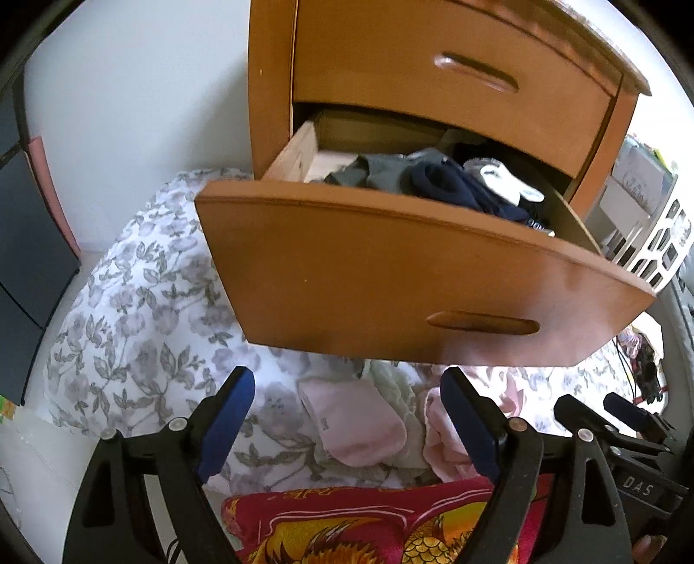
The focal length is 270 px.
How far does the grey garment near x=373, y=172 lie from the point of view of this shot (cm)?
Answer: Depth: 25.6 cm.
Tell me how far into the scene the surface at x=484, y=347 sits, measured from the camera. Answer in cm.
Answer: The surface at x=484, y=347 sits about 19.9 cm away.
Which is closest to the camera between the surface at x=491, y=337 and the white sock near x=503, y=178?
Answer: Looks like the surface at x=491, y=337.
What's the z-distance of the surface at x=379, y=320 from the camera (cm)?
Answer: Depth: 17.7 cm.
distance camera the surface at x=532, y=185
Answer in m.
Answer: 0.306 m.
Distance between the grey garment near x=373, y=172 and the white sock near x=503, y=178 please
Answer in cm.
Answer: Around 14.2 cm.
